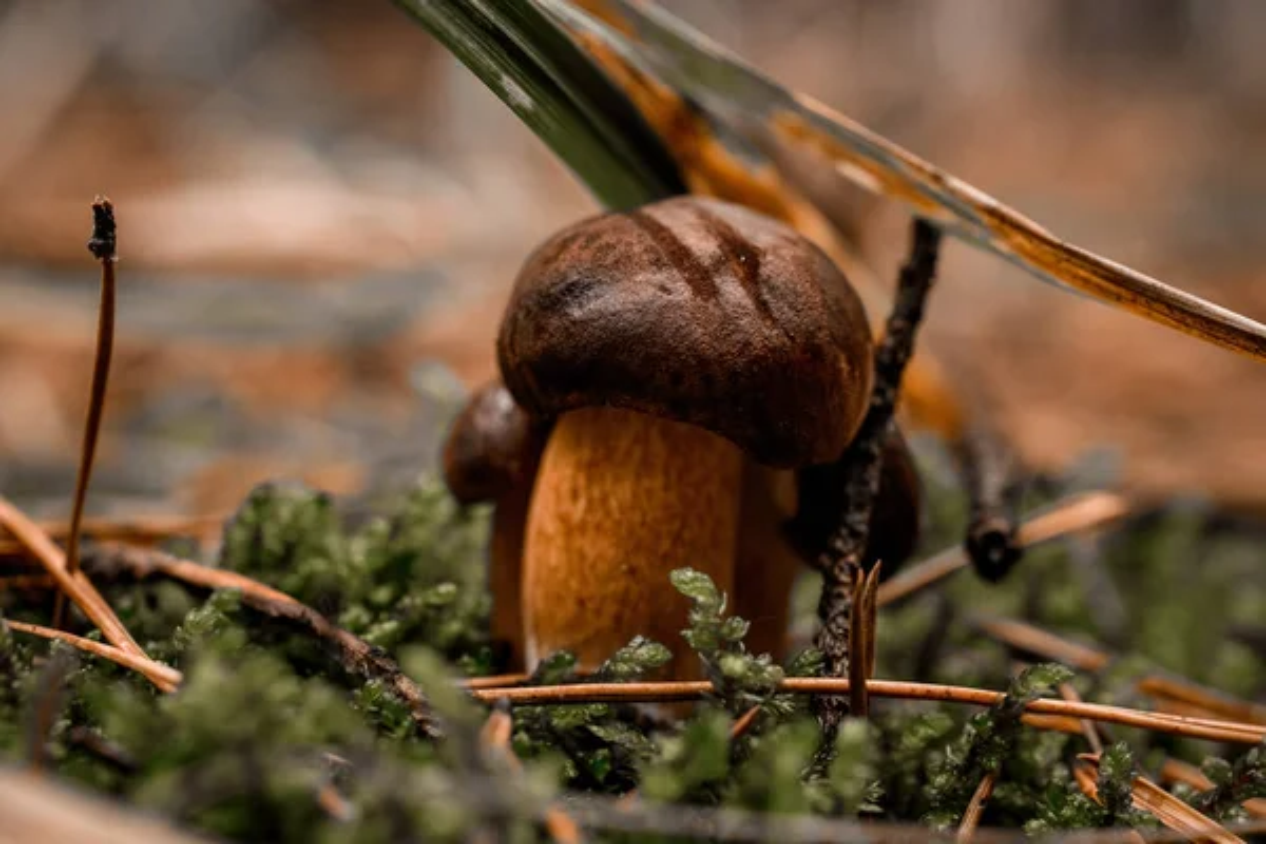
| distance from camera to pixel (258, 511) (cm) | 18.8 |
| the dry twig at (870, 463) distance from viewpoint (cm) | 16.4 |
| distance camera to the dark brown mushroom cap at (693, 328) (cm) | 14.9 |
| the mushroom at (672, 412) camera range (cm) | 15.1 |
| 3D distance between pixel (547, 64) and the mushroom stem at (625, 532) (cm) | 5.1 |
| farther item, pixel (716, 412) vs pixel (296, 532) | pixel (296, 532) |
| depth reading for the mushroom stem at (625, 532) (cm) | 16.6 |
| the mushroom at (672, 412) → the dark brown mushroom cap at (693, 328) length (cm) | 0.9 |
